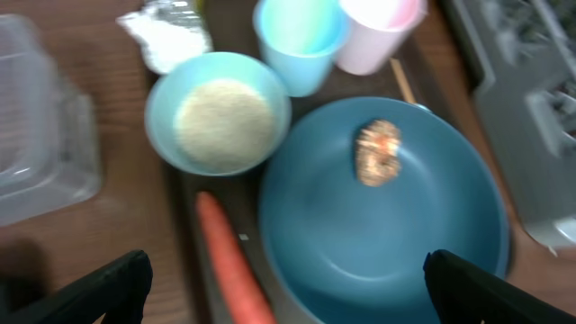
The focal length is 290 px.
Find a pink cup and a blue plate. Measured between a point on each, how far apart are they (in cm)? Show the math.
Pink cup: at (384, 19), depth ≈ 29.7 cm
Blue plate: at (353, 233), depth ≈ 27.2 cm
Gap across the image ≈ 21.6 cm
Depth gap = 29.7 − 27.2 = 2.5 cm
Straight-line distance = √(gap across the image² + depth gap²) = √(21.6² + 2.5²) = 21.7 cm
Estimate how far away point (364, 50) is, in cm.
27.8
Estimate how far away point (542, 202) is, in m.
0.268
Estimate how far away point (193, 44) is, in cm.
29.4
